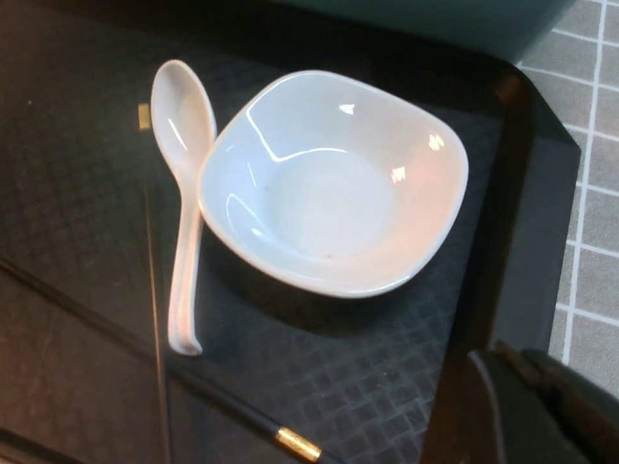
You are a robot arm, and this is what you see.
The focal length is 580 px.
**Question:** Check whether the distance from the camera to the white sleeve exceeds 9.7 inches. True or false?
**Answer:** I can't see the white sleeve here.

**Question:** Where in the image do you see a spoon, and how far from the camera (in inches)?
**Answer:** <184, 193>, 14 inches

